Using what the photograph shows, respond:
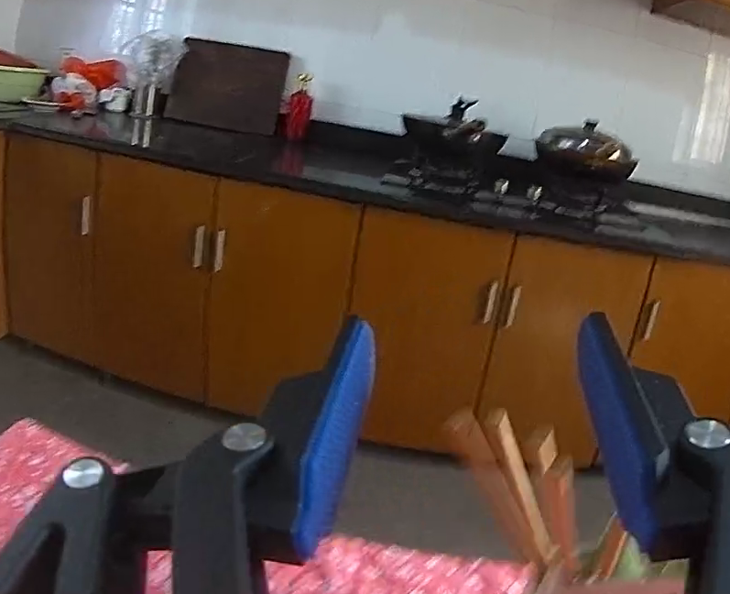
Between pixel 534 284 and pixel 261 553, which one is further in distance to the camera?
pixel 534 284

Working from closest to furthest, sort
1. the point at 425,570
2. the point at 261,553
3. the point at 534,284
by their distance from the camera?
the point at 261,553 → the point at 425,570 → the point at 534,284

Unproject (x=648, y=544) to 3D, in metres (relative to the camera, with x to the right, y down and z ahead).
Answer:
(0.040, 0.040, 0.072)

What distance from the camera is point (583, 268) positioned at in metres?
1.334

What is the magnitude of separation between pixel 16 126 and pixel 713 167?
2.344 m

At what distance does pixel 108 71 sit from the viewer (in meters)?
1.818

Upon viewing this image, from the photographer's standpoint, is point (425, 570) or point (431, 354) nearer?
point (425, 570)

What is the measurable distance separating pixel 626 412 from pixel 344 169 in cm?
146.3

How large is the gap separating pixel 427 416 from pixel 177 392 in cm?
73.1

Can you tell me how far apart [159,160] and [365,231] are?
57.5 cm

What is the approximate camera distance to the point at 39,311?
1.605m

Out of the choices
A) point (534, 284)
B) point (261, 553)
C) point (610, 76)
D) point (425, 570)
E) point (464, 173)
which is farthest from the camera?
point (610, 76)

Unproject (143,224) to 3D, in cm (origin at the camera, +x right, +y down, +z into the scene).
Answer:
(-60.7, -17.2, 144.0)

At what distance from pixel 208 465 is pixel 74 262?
65.52 inches

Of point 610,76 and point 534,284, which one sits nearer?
point 534,284

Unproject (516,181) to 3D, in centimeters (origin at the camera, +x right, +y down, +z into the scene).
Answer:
(43.6, -33.1, 156.6)

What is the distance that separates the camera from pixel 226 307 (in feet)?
4.871

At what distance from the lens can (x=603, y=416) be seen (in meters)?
0.101

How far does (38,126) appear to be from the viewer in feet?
4.652

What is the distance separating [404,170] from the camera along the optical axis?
1.584 metres

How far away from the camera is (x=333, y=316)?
145.2cm

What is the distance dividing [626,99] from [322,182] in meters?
1.109

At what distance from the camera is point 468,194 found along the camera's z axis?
1412mm
